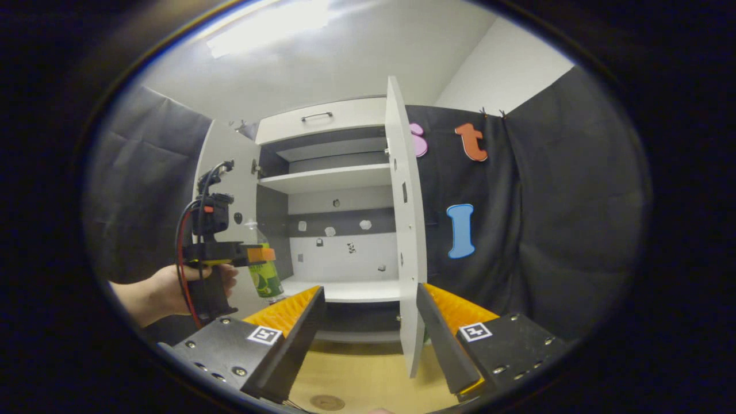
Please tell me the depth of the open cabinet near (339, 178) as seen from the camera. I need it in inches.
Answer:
about 25.6 inches
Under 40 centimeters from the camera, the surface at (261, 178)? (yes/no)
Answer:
no
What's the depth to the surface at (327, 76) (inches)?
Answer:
about 55.1 inches
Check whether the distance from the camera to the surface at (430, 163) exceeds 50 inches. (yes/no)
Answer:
no
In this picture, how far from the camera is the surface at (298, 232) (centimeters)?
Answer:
about 82.9 centimeters
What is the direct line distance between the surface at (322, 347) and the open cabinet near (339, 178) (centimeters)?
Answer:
about 78.4 centimeters
